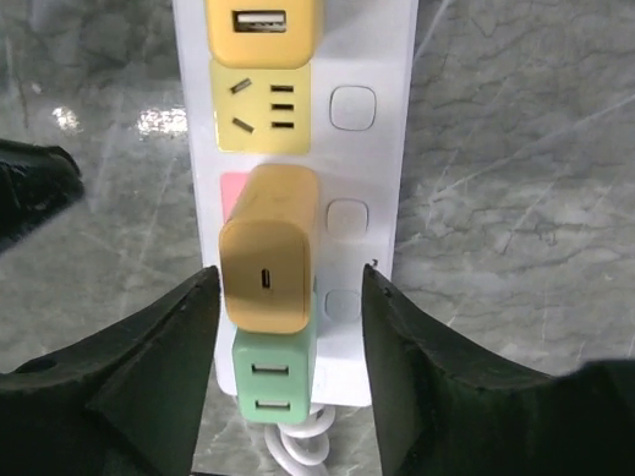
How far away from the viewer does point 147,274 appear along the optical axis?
0.799 feet

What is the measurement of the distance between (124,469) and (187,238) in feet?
0.53

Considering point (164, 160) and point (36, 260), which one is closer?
point (164, 160)

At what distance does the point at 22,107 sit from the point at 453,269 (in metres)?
0.21

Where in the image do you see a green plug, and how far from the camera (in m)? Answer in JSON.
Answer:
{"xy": [268, 376], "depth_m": 0.163}

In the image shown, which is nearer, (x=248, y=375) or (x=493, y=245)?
(x=248, y=375)

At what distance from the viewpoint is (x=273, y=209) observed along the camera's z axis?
0.14m

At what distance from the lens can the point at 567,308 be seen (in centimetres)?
23.0

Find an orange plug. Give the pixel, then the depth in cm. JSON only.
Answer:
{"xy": [267, 256], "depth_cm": 14.3}

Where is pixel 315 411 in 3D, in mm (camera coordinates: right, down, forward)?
(-1, 87, 243)

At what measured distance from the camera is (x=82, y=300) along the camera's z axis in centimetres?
25.7

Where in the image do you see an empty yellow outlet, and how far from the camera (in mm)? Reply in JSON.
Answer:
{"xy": [258, 108], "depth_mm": 163}

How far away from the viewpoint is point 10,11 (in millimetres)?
184

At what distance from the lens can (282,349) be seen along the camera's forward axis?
158 mm

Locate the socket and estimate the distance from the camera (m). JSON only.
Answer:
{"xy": [376, 53], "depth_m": 0.151}

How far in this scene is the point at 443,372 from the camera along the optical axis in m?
0.07

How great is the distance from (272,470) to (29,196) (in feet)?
0.82

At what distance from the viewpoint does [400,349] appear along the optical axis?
0.285ft

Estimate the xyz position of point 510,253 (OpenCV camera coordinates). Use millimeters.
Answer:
(87, 7, 218)

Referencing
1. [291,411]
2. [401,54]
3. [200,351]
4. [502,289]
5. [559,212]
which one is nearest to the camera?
[200,351]

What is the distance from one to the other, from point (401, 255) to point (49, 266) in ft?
0.59
